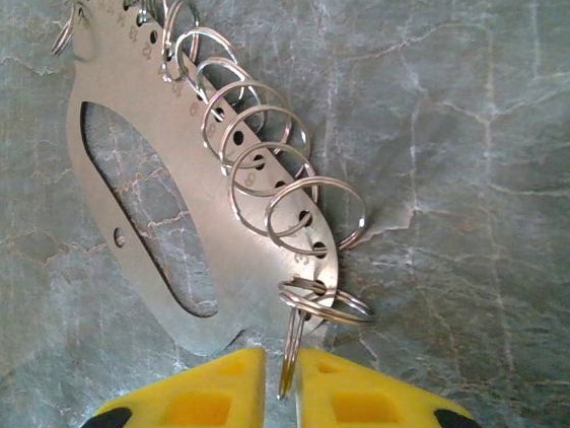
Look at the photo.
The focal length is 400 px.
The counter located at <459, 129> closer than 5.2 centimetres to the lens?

no

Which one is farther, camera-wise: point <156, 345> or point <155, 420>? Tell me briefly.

Ranking point <156, 345> and point <155, 420> by depth, the farther comes out as point <156, 345>.

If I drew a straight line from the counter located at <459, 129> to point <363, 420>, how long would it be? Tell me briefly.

A string stretched from the counter located at <459, 129> to point <363, 420> would measure 5.9 centimetres.

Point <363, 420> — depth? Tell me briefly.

The camera is separated from point <363, 420> by 7.2 centimetres.

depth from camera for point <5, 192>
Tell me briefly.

From the lens, point <5, 192> is about 22.2 centimetres away.

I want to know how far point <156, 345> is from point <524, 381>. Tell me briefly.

Between point <156, 345> and point <524, 381>, the distance is 11.7 centimetres.

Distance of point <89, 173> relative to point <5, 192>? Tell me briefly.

The 3D distance between point <5, 192> and point <89, 173> comes to 9.7 centimetres.

